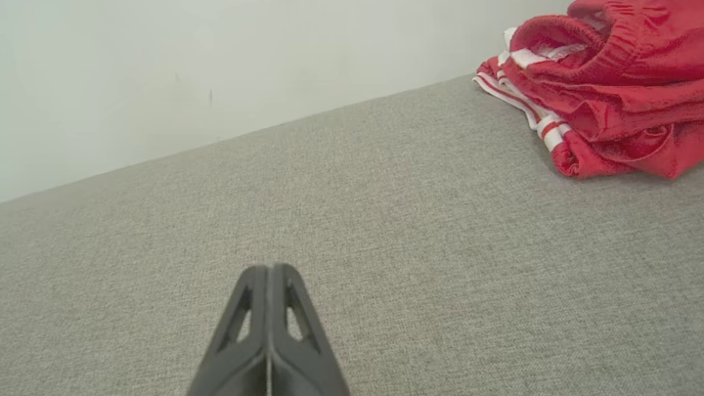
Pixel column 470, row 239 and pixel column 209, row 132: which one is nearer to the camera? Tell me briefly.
Pixel column 470, row 239.

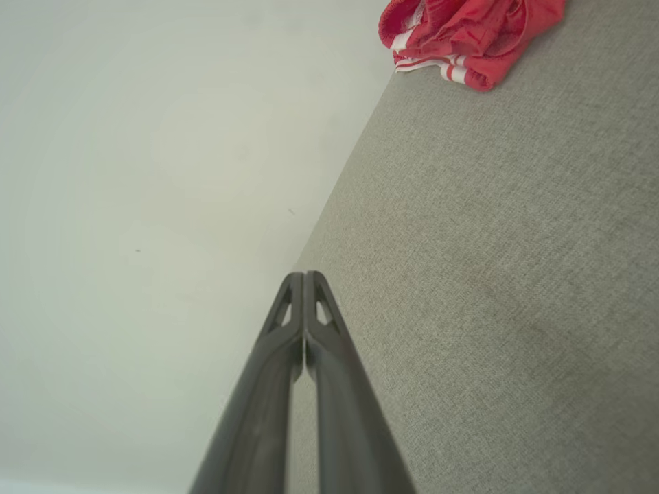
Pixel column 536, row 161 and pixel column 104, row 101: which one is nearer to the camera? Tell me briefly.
Pixel column 536, row 161.

